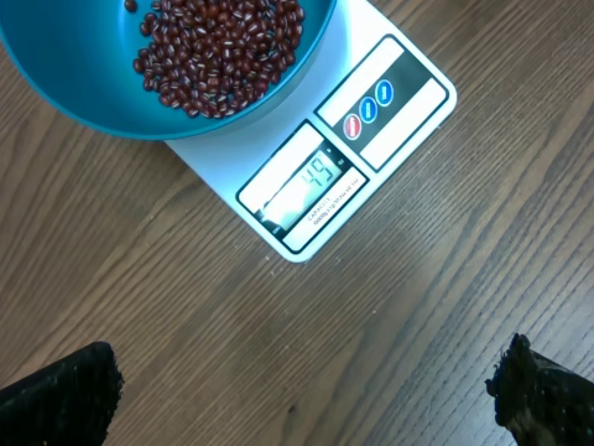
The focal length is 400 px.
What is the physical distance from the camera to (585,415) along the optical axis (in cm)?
6.6

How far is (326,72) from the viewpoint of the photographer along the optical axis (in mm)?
249

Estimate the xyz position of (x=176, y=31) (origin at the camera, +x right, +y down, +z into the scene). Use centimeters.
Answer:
(-7.1, -11.3, 23.9)

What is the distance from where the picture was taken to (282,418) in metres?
0.272

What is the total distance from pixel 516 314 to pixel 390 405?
102 millimetres

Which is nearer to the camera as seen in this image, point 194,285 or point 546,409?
point 546,409

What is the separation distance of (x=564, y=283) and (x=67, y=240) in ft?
1.122

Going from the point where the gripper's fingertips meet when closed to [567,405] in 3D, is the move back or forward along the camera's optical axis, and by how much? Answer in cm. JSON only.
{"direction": "back", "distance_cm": 2.4}

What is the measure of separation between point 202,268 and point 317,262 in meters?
0.080

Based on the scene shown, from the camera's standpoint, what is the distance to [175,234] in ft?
0.935

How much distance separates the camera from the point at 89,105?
20.5 cm

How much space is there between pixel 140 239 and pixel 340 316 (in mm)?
150

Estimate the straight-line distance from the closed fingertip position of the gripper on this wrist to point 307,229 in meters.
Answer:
0.164

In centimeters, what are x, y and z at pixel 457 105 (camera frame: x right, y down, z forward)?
(10.6, -7.7, 25.9)

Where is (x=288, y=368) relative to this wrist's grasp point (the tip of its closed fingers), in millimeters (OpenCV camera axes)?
(-9, 65, 177)

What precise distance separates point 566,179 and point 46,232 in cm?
36.1

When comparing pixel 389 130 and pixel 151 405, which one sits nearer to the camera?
pixel 389 130

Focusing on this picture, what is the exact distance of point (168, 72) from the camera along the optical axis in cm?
24.1

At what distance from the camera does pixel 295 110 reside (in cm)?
25.2

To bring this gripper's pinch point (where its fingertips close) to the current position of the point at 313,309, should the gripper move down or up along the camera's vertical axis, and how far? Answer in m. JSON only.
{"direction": "down", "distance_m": 0.024}

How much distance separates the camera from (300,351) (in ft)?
0.891

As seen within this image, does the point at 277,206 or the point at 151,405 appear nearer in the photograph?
the point at 277,206

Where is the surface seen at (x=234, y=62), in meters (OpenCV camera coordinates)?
(-0.036, -0.092, 0.232)

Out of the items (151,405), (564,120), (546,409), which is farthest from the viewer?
(151,405)

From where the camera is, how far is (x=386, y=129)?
24.9cm

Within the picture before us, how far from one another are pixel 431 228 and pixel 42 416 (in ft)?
0.761

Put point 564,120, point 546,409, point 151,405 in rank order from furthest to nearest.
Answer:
point 151,405 → point 564,120 → point 546,409
